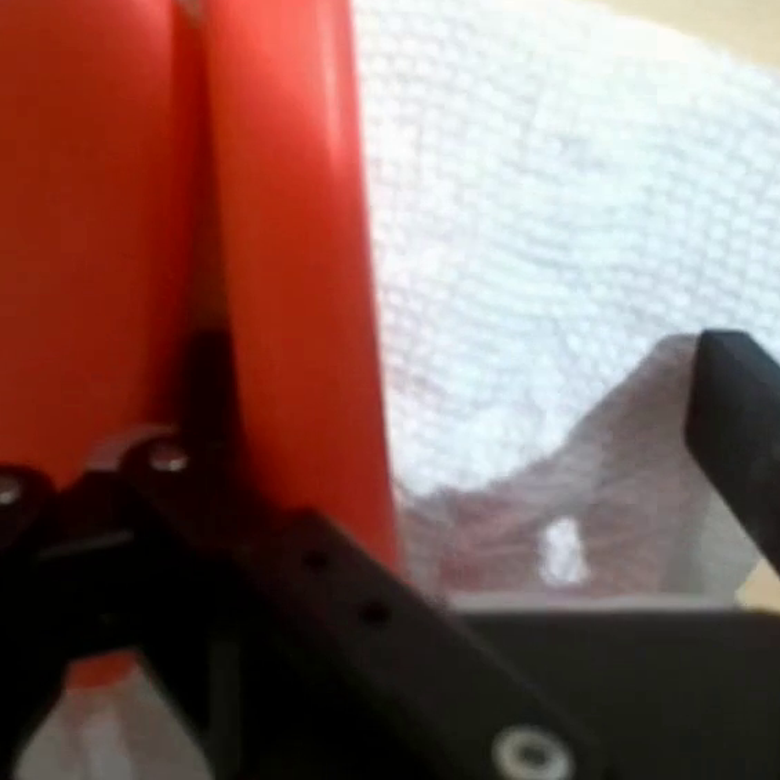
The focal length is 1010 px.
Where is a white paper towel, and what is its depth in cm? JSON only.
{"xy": [634, 195], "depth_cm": 17.1}
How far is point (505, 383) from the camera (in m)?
0.176
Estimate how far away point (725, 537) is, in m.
0.186
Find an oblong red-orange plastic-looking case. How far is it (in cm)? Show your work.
Position in the image: (278, 29)
Edges: (222, 251), (367, 238)
Size in pixels = √((367 − 222)² + (251 − 238)²) = 146 px
True size ≈ 2.0 cm
Depth = focal length × true size / size in pixels = 1010 × 2.0 / 146 = 13.8 cm
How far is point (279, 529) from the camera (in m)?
0.098
